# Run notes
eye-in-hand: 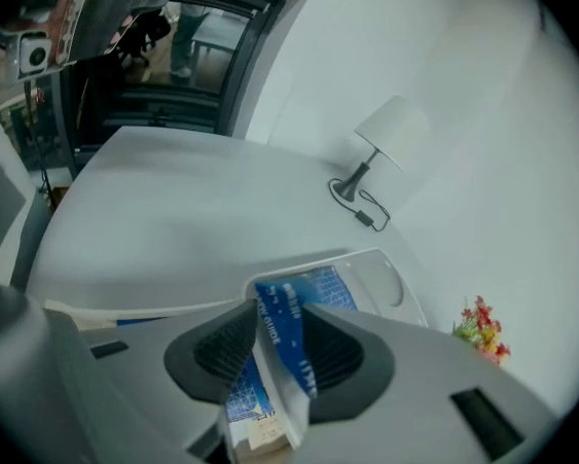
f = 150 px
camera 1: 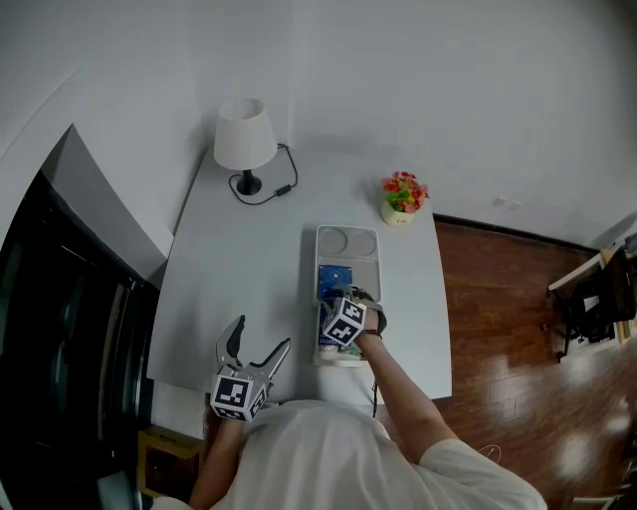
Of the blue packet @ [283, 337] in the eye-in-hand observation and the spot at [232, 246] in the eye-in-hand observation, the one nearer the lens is the blue packet @ [283, 337] in the eye-in-hand observation.
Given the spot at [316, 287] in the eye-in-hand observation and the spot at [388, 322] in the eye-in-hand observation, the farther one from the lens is the spot at [316, 287] in the eye-in-hand observation.
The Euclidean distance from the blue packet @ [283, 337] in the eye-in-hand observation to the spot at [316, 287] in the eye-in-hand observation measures 5.8 cm.
